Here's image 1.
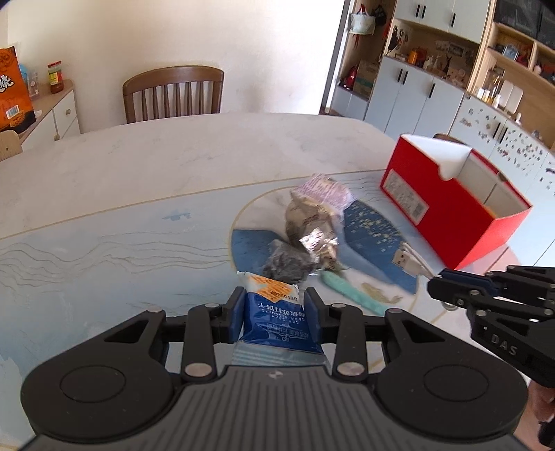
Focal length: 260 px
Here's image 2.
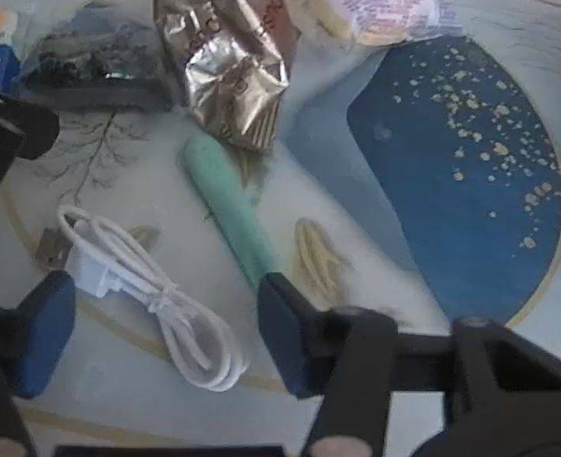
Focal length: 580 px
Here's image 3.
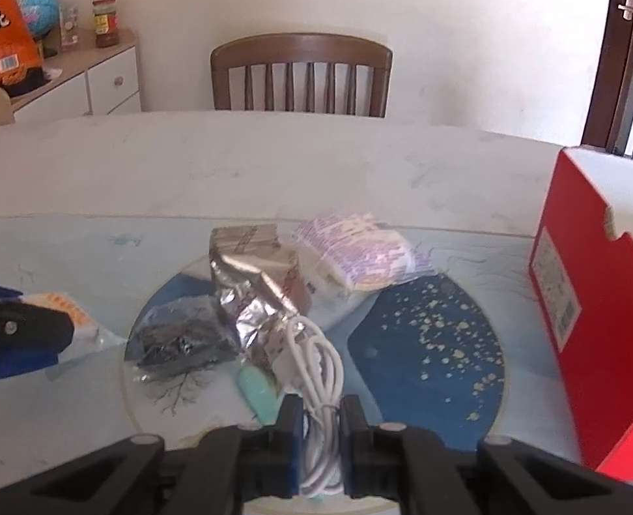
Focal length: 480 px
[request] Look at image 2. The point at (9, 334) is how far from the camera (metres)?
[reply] approx. 0.097 m
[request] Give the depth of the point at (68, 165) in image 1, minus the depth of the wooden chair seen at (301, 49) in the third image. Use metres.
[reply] -0.781 m
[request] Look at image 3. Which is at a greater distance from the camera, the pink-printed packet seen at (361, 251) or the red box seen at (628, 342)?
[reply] the pink-printed packet
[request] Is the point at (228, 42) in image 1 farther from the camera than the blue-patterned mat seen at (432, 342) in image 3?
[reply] yes
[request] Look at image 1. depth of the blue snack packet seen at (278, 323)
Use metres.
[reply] approx. 0.129 m
